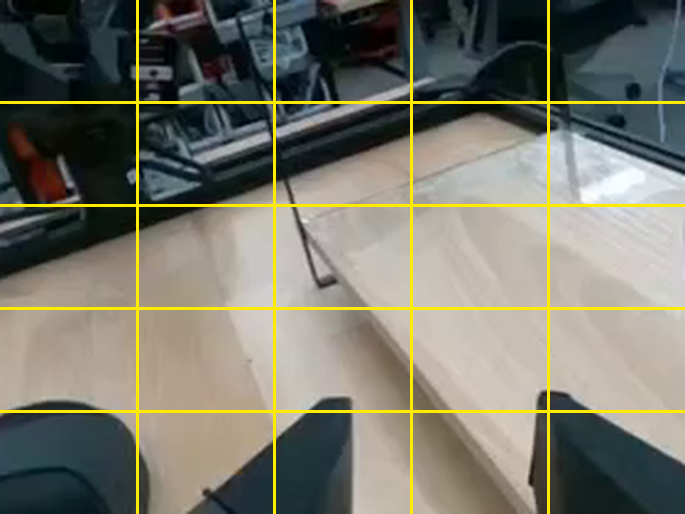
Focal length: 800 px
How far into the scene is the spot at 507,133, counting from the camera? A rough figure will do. 71 cm.
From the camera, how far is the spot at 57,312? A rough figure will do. Its depth is about 62 cm.
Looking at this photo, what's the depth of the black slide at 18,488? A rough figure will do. Maybe 33 cm.
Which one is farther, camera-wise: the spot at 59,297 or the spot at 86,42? I think the spot at 59,297.
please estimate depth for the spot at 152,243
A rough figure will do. Its depth is about 70 cm.
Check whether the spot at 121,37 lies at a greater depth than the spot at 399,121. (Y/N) N
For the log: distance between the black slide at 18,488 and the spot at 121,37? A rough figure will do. Roughly 35 cm in a straight line.
